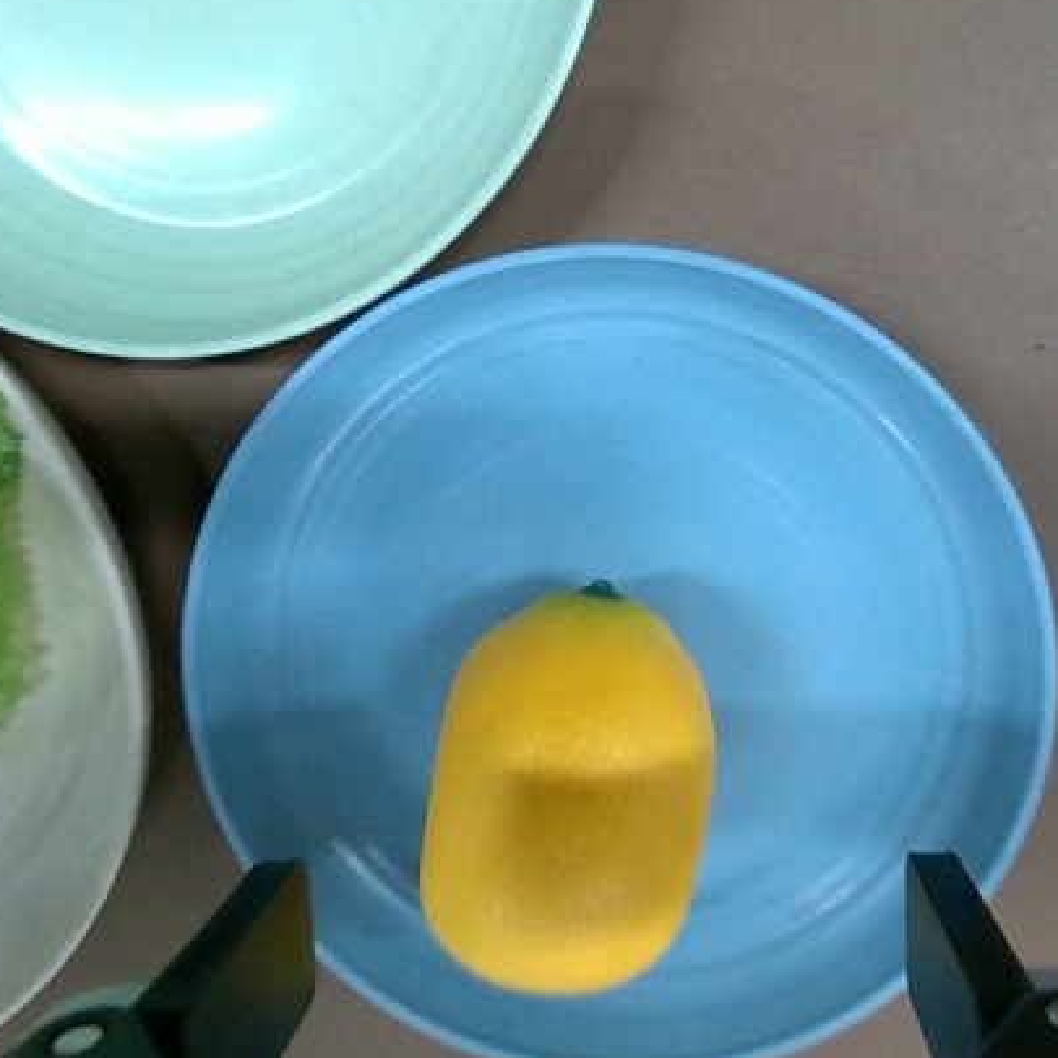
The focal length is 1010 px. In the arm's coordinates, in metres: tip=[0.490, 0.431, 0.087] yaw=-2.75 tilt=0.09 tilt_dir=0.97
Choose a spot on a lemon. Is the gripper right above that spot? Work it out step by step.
Lemon: pixel (574, 775)
Going straight down, the gripper lands at: (626, 803)
Error right in the picture: about -0.010 m
Error up in the picture: about 0.006 m
Picture right, in the arm's axes = (cos(yaw), sin(yaw)) = (cos(-2.75), sin(-2.75)) = (-0.924, -0.382)
Picture up, in the arm's axes = (-sin(yaw), cos(yaw)) = (0.382, -0.924)
Move = error right * picture right + error up * picture up = -0.010 * (-0.924, -0.382) + 0.006 * (0.382, -0.924) = (0.012, -0.002) m
Target = tip + move = (0.490, 0.431) + (0.012, -0.002) = (0.502, 0.429) m
Distance to move = sqrt(0.012^2 + (-0.002)^2) = 0.012 m
Lined up (within 0.02 m)? 0.012 < 0.02, so yes
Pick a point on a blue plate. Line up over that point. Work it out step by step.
Blue plate: pixel (678, 426)
Going straight down, the gripper lands at: (626, 803)
Error right in the picture: about 0.007 m
Error up in the picture: about 0.067 m
Picture right, in the arm's axes = (cos(yaw), sin(yaw)) = (cos(-2.75), sin(-2.75)) = (-0.924, -0.382)
Picture up, in the arm's axes = (-sin(yaw), cos(yaw)) = (0.382, -0.924)
Move = error right * picture right + error up * picture up = 0.007 * (-0.924, -0.382) + 0.067 * (0.382, -0.924) = (0.019, -0.065) m
Target = tip + move = (0.490, 0.431) + (0.019, -0.065) = (0.509, 0.366) m
Distance to move = sqrt(0.019^2 + (-0.065)^2) = 0.068 m
Lined up before moving (within 0.02 m)? 0.068 >= 0.02, so no
